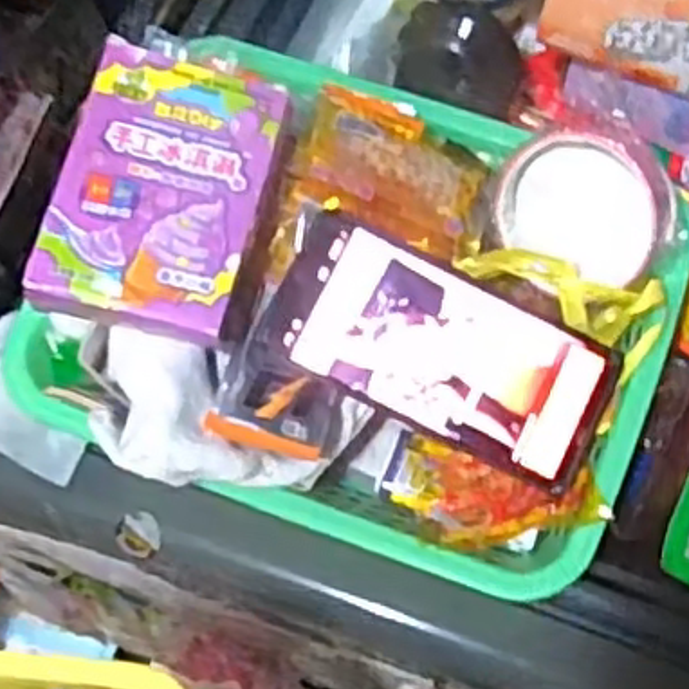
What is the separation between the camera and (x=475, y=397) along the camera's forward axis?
503mm

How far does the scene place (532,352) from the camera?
0.51 m

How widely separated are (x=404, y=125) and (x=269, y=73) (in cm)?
8.3

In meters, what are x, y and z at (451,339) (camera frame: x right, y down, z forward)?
(0.052, -0.003, 0.506)

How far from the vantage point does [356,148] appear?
522mm

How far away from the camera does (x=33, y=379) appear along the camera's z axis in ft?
1.84

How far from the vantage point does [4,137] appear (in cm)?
63.3

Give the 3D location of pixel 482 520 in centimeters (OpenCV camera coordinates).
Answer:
(6.5, 8.1, 49.4)

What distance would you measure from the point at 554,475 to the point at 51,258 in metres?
0.25

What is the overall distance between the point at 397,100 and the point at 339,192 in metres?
0.07

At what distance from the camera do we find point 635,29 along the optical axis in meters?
0.49

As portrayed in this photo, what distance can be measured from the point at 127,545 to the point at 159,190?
0.21 metres

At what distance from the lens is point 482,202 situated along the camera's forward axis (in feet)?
1.78

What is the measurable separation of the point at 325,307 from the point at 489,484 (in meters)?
0.12

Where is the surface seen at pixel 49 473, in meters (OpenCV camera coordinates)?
(-0.158, 0.069, 0.613)

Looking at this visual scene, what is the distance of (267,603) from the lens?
602mm

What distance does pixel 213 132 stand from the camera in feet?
1.66

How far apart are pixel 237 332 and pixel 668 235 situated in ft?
0.71
